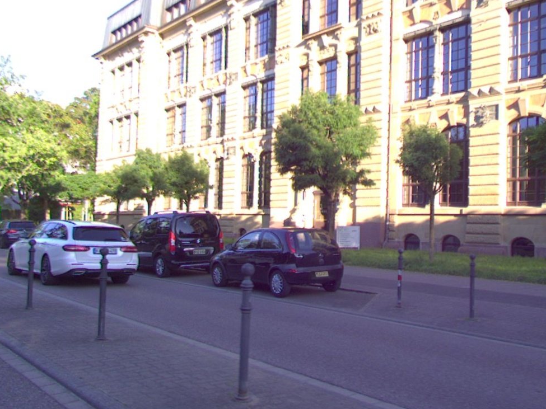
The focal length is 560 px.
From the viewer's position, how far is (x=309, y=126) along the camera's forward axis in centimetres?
2079

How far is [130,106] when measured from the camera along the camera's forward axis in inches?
1965

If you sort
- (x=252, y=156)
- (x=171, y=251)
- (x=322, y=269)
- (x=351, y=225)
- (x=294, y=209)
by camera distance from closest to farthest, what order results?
(x=322, y=269)
(x=171, y=251)
(x=351, y=225)
(x=294, y=209)
(x=252, y=156)

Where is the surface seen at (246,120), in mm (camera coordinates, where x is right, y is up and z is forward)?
(-1656, 5448, 37900)

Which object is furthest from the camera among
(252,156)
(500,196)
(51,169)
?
(51,169)

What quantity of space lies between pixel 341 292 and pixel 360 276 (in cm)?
294

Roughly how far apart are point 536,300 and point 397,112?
668 inches

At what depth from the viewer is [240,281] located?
13.9 metres

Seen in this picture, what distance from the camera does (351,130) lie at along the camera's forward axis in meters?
20.3

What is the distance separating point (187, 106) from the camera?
1700 inches

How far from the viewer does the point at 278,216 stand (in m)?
32.7

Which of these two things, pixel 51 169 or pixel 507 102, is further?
pixel 51 169

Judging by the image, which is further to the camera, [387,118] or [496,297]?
[387,118]

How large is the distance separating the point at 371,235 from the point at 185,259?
12.7 metres

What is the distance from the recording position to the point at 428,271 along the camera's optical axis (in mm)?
16217

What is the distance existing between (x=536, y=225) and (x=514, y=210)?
1018mm

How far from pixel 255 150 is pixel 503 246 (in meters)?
18.6

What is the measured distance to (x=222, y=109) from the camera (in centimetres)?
4000

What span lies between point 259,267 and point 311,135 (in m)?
8.90

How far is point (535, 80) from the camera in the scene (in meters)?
20.4

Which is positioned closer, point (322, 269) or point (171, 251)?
point (322, 269)

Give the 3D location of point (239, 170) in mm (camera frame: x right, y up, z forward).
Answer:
(-2130, 2186, 37698)

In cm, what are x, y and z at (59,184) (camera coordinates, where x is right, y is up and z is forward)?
(-1660, 150, 4694)
